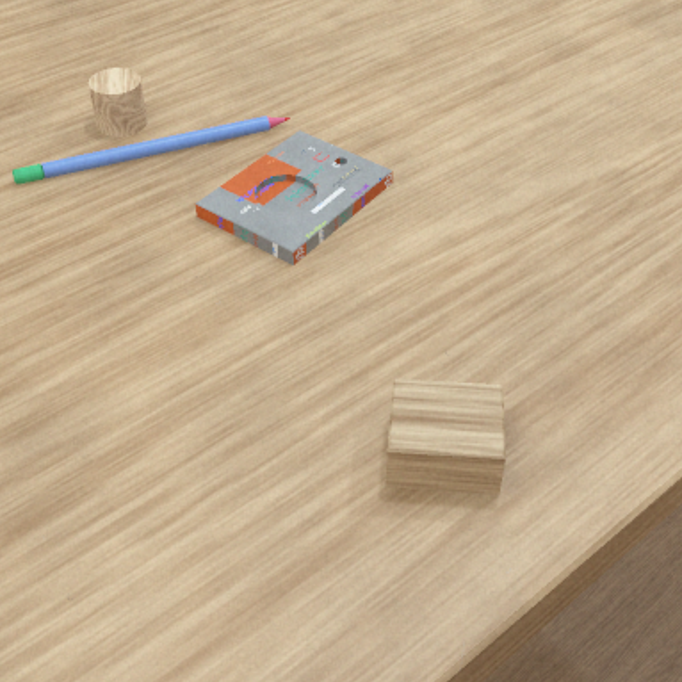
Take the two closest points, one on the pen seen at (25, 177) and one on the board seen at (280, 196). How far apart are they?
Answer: 1.7 cm
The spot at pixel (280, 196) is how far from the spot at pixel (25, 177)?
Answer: 12.7 cm
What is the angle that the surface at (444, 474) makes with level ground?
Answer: 90°
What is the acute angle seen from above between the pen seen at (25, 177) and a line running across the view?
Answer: 23°
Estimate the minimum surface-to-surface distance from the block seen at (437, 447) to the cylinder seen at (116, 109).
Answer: 23.6 cm
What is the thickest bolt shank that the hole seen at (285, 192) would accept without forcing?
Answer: 3.0 cm
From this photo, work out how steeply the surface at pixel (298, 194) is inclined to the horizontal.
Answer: 1°
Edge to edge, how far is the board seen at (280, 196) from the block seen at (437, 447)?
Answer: 9.9 cm
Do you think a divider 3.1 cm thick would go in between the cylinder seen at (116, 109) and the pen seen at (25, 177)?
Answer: Nope
